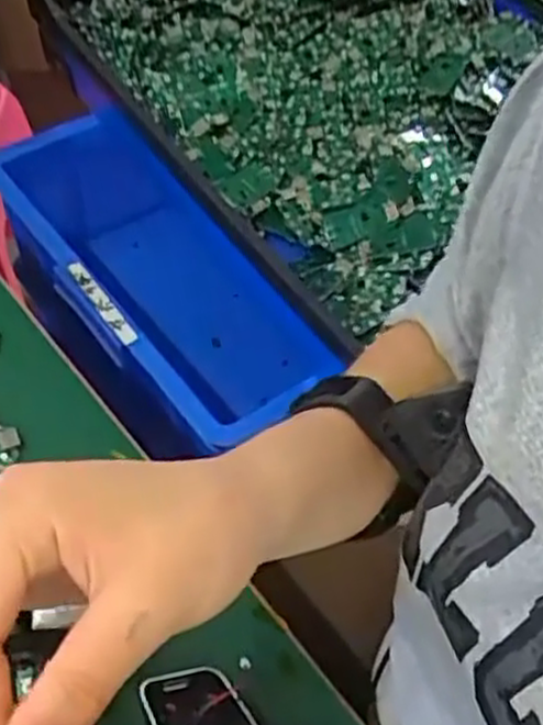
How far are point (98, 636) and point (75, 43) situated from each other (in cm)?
69.0

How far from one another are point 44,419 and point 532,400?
0.33 m

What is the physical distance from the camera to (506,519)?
0.851 ft

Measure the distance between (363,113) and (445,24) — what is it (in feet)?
0.47

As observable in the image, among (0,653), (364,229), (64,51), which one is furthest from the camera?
(64,51)

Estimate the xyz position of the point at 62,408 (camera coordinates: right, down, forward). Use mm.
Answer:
(-124, 27, 505)

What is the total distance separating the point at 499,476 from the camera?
261mm

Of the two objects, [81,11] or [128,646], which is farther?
[81,11]

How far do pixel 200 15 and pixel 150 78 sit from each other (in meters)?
0.11

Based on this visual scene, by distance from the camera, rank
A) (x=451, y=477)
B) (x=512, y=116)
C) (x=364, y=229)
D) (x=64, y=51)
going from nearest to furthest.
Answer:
1. (x=451, y=477)
2. (x=512, y=116)
3. (x=364, y=229)
4. (x=64, y=51)

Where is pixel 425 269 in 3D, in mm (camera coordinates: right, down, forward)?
(125, -75, 677)

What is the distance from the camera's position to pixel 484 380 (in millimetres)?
283

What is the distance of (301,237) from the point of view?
2.456ft

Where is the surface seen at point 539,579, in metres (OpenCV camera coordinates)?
(0.081, 0.066, 0.249)

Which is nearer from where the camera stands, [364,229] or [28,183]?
[364,229]

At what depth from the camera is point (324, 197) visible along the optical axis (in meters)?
0.76

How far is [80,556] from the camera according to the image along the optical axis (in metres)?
0.23

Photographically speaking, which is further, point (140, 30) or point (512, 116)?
point (140, 30)

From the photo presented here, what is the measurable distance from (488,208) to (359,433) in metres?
0.10

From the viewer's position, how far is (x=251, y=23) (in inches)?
34.13

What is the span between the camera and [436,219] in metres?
0.72

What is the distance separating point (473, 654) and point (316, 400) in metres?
0.12

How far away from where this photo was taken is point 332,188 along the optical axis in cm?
76.7
